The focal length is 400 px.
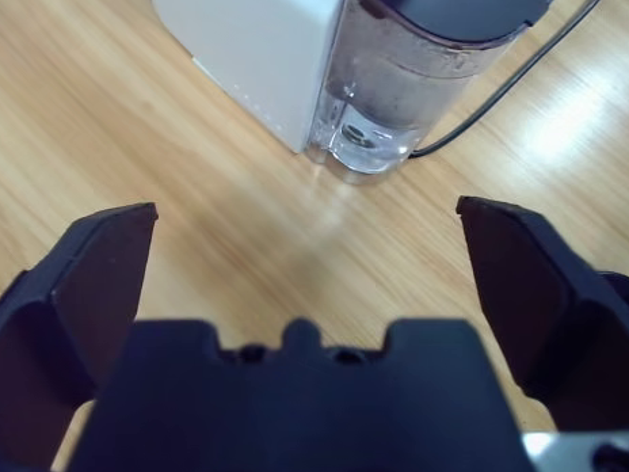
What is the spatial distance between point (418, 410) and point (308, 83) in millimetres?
222

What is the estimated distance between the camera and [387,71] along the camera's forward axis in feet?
0.650

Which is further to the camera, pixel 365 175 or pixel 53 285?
pixel 365 175

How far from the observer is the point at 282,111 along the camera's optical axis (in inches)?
11.47

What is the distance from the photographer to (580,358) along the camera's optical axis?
0.079 m

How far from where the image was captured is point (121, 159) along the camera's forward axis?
1.012 feet

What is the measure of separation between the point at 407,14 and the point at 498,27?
0.040m

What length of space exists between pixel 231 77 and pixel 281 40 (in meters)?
0.096

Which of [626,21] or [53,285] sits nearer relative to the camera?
[53,285]

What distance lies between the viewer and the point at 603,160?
0.373m

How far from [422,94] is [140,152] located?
0.722ft

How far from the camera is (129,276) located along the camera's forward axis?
3.99 inches

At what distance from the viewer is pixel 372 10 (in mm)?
176

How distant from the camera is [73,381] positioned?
0.267ft

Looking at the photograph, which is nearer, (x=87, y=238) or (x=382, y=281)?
(x=87, y=238)

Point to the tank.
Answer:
[408, 68]

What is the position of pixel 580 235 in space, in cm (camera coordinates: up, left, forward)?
(0.1, -22.6, 34.9)

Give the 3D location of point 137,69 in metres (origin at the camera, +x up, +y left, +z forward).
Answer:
(0.140, 0.149, 0.330)
